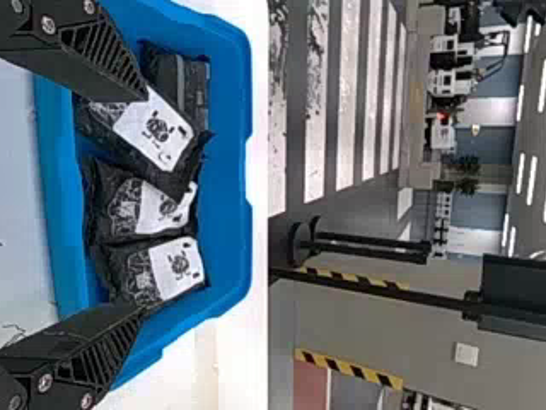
* **point 536,383 distance to camera:** 207cm
* **depth to point 355,135:** 382cm
* **point 352,19 vs point 292,33 depth delta:** 104cm
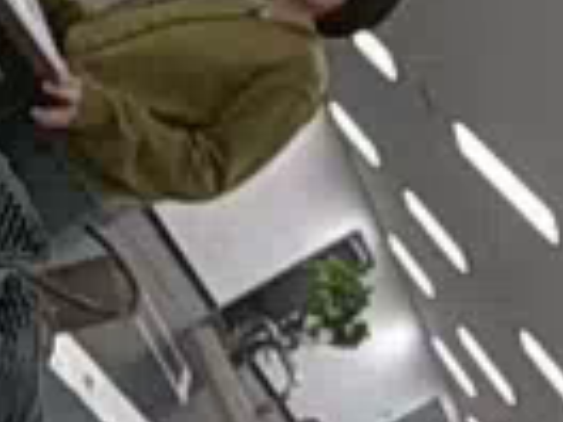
* **point 270,283 distance to camera:** 795cm
* **depth to point 330,245:** 803cm
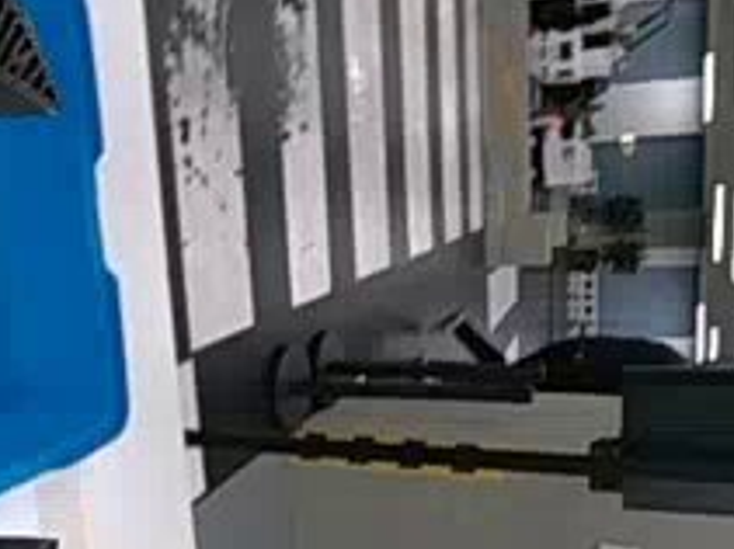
* **point 363,39 distance to camera:** 368cm
* **depth to point 645,484:** 170cm
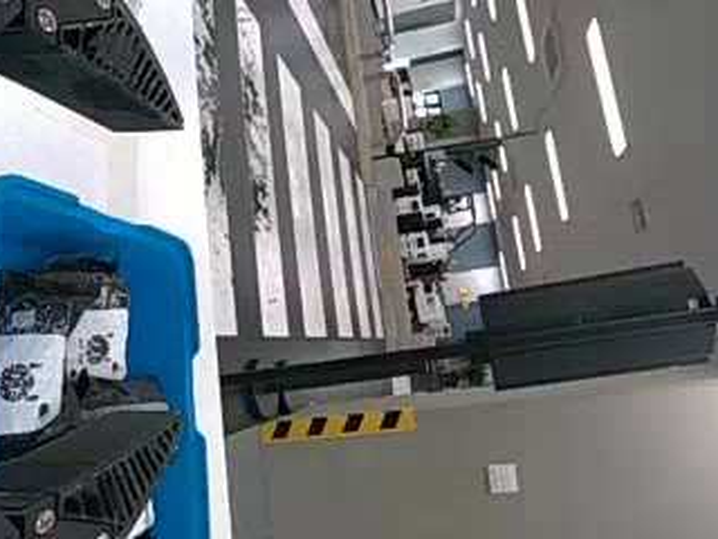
* **point 512,360 distance to camera:** 165cm
* **depth to point 463,454:** 229cm
